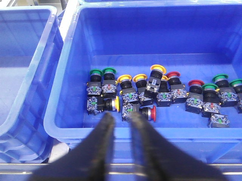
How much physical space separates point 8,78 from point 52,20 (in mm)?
220

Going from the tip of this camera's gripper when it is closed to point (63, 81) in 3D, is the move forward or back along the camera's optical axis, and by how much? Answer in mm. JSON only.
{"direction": "forward", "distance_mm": 190}

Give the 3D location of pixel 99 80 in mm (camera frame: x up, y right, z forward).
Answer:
(6, -54, 463)

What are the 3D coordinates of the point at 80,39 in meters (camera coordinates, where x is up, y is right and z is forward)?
(0.100, -0.092, 0.428)

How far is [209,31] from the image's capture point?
0.481 meters

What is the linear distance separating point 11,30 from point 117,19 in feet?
0.906

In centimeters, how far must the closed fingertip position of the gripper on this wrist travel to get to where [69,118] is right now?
23.4

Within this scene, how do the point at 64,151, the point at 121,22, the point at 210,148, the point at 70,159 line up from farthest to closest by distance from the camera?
the point at 121,22, the point at 64,151, the point at 210,148, the point at 70,159

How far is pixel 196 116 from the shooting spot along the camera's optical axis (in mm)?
429

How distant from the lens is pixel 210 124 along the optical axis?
39.8 cm

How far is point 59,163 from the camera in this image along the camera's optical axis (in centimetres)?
6.0

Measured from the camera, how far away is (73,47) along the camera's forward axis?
0.369m

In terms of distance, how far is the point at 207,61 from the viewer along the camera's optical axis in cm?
52.8

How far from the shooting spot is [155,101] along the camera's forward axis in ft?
1.467

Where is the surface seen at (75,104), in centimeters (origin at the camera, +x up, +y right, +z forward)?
(-4.2, -9.1, 36.5)

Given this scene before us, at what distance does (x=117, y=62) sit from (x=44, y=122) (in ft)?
1.018

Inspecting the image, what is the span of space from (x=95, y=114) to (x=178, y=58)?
11.27 inches

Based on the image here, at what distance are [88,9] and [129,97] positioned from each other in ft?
0.733

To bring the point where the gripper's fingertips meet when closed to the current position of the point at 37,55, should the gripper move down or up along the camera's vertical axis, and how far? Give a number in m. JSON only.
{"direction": "up", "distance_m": 0.083}

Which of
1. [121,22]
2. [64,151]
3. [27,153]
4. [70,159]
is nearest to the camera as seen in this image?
[70,159]

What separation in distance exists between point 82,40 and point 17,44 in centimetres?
21.2

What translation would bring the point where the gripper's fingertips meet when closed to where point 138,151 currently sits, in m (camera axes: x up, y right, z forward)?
(0.001, 0.008, -0.028)

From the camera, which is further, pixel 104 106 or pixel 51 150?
pixel 104 106

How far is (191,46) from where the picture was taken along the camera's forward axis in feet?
1.710

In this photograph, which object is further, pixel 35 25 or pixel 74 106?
pixel 35 25

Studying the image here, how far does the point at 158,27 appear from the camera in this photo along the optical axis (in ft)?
1.545

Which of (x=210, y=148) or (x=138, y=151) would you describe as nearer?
(x=138, y=151)
